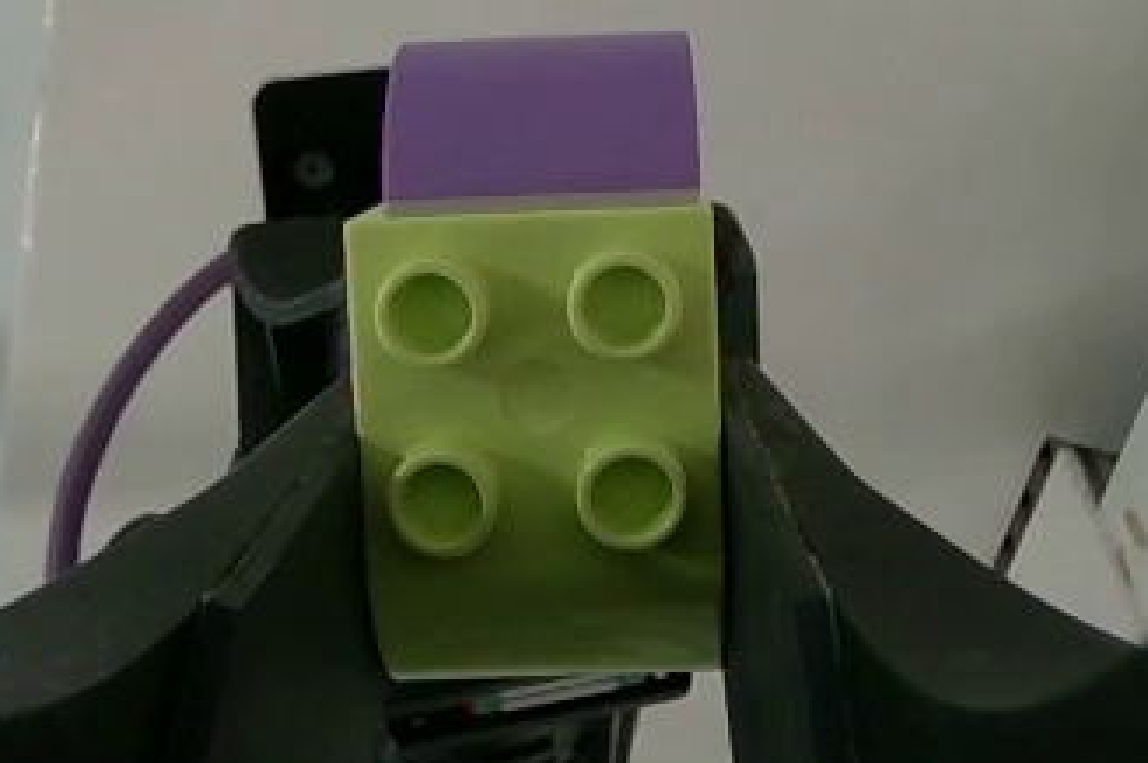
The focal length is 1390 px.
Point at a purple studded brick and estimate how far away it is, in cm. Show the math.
Position in the image: (505, 117)
Edges: (387, 123), (695, 112)
Span in the image = √((695 − 387)² + (123 − 112)²) = 308 px
Real span ≈ 3.1 cm
Distance from the camera = focal length × real span / span in the image = 1390 × 3.1 / 308 = 14.0 cm
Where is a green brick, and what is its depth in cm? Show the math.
Position in the image: (526, 397)
Edges: (528, 212), (545, 671)
Span in the image = √((545 − 528)² + (671 − 212)²) = 459 px
Real span ≈ 4.2 cm
Distance from the camera = focal length × real span / span in the image = 1390 × 4.2 / 459 = 12.7 cm
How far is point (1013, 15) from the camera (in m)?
0.652
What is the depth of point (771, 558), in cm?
9.3
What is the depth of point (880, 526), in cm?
9.5
